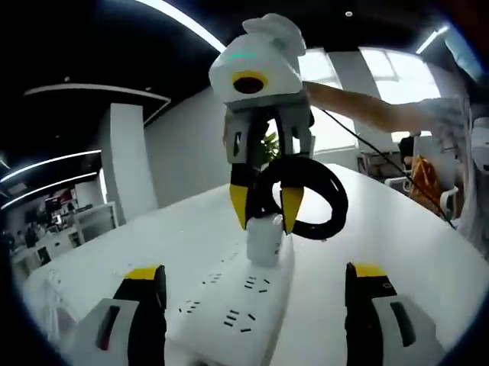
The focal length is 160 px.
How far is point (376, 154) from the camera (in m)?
1.57
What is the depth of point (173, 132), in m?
2.73
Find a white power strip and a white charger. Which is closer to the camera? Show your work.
White power strip: pixel (229, 309), depth ≈ 10.5 cm
White charger: pixel (264, 240), depth ≈ 16.1 cm
Comparison: 10.5 < 16.1
Closer to the camera: white power strip
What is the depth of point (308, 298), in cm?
13.2
